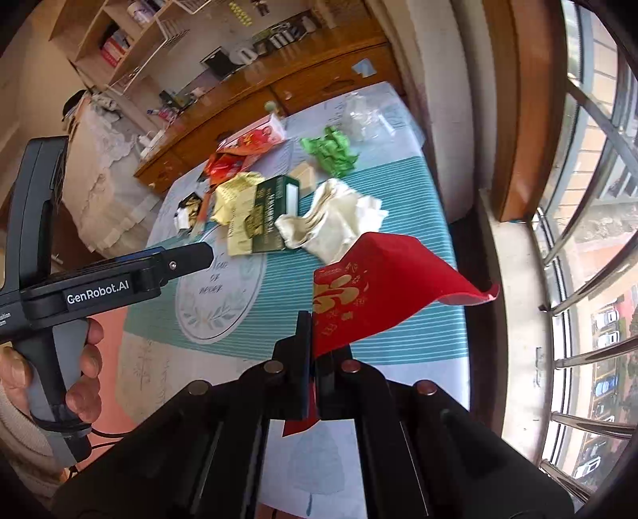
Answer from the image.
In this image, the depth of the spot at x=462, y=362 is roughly 15 centimeters.
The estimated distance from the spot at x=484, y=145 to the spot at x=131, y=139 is 150 centimeters.
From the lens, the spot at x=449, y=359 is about 16 centimeters away.
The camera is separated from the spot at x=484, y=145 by 45 centimeters.
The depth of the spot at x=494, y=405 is 46 centimeters.
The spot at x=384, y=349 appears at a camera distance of 19 centimeters.
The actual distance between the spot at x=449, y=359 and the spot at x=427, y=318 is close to 4 centimeters.
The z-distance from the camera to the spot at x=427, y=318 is 18 centimeters.
